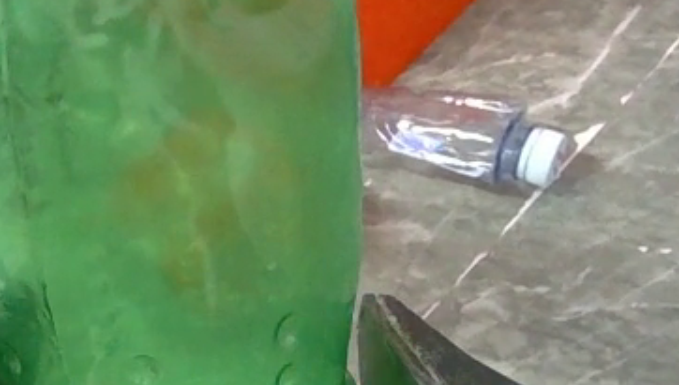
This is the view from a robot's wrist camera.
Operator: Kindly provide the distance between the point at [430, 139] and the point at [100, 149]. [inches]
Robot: about 16.1 in
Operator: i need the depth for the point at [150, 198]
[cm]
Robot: about 9.7 cm
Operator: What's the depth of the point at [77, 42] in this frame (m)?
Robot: about 0.090 m
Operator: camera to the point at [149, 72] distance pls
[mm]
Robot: about 93 mm
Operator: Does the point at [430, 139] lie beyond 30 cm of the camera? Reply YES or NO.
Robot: YES
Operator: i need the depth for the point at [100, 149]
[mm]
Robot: about 94 mm
